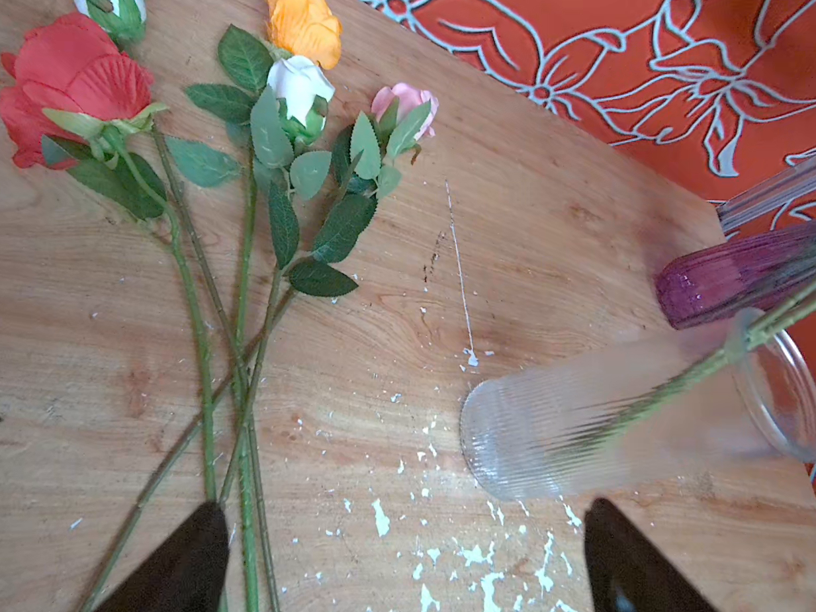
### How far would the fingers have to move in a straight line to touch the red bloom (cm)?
28.7 centimetres away.

